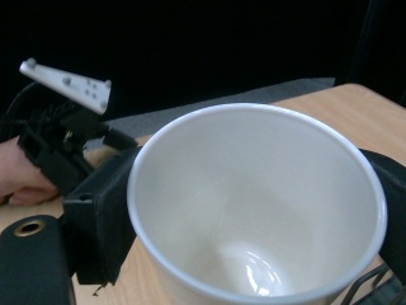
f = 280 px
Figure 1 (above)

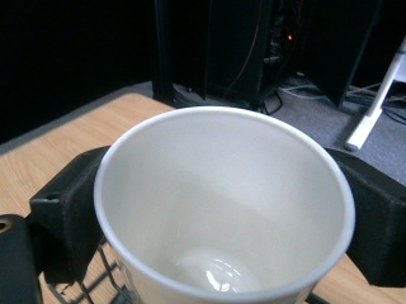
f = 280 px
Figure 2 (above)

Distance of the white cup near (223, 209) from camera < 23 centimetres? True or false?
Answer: True.
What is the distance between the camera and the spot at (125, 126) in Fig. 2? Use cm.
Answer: Roughly 46.4 centimetres.
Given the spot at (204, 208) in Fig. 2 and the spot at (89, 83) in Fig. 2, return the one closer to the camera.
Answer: It's the spot at (204, 208) in Fig. 2.
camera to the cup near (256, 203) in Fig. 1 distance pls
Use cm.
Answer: Roughly 13.0 centimetres from the viewpoint.
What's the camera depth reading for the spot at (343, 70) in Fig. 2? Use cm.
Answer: Estimated at 143.4 centimetres.
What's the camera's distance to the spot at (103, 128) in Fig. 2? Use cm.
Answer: Roughly 45.6 centimetres.
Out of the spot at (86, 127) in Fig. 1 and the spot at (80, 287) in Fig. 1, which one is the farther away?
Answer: The spot at (86, 127) in Fig. 1, I'd say.
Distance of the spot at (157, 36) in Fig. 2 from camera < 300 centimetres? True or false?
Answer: True.
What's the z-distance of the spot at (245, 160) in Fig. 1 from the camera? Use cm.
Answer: 11.9 centimetres.
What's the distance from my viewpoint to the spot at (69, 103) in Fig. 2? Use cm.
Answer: The depth is 118.2 centimetres.
